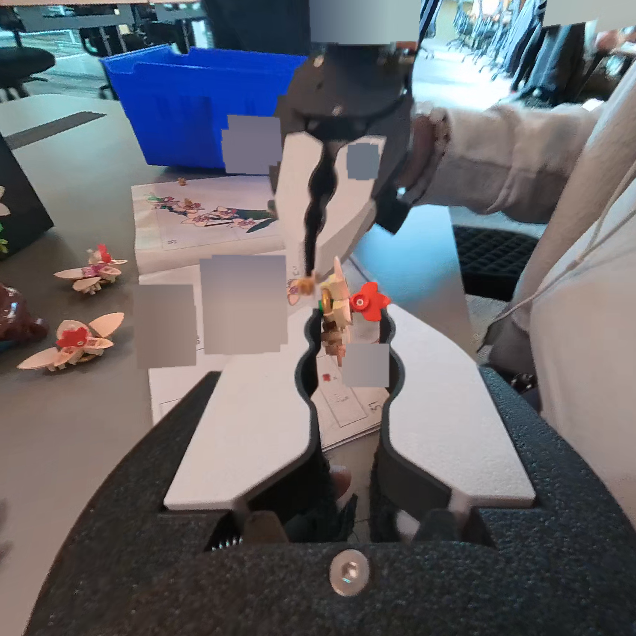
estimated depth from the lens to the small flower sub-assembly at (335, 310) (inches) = 5
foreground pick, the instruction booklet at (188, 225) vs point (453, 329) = point (453, 329)
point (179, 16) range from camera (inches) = 119
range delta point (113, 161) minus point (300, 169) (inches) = 11
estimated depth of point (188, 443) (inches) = 3
